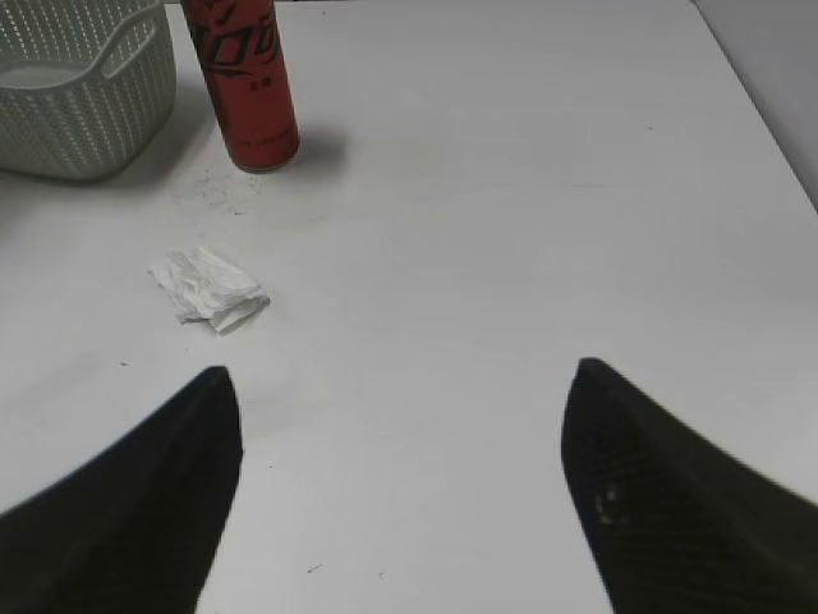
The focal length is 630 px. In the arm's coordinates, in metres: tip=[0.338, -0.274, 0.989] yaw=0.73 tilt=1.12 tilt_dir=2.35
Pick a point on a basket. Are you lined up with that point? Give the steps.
Basket: pixel (77, 114)
Going straight down, the gripper lands: below the picture
Gap right in the picture ≈ -0.214 m
Gap up in the picture ≈ 0.281 m
Picture right, in the arm's axes = (cos(yaw), sin(yaw)) = (cos(0.73), sin(0.73)) = (0.745, 0.667)
Picture up, in the arm's axes = (-sin(yaw), cos(yaw)) = (-0.667, 0.745)
Move = gap right × picture right + gap up × picture up = -0.214 × (0.745, 0.667) + 0.281 × (-0.667, 0.745) = (-0.347, 0.067) m
Target = tip + move = (0.338, -0.274) + (-0.347, 0.067) = (-0.009, -0.207) m
Length of the move = √((-0.347)² + 0.067²) = 0.353 m
Lined up (within 0.02 m)? 0.353 ≥ 0.02, so no
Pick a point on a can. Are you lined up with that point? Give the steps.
Can: pixel (244, 77)
Going straight down, the gripper lands: below the picture
Gap right in the picture ≈ -0.108 m
Gap up in the picture ≈ 0.298 m
Picture right, in the arm's axes = (cos(yaw), sin(yaw)) = (cos(0.73), sin(0.73)) = (0.745, 0.667)
Picture up, in the arm's axes = (-sin(yaw), cos(yaw)) = (-0.667, 0.745)
Move = gap right × picture right + gap up × picture up = -0.108 × (0.745, 0.667) + 0.298 × (-0.667, 0.745) = (-0.279, 0.150) m
Target = tip + move = (0.338, -0.274) + (-0.279, 0.150) = (0.059, -0.124) m
Length of the move = √((-0.279)² + 0.150²) = 0.317 m
Lined up (within 0.02 m)? 0.317 ≥ 0.02, so no
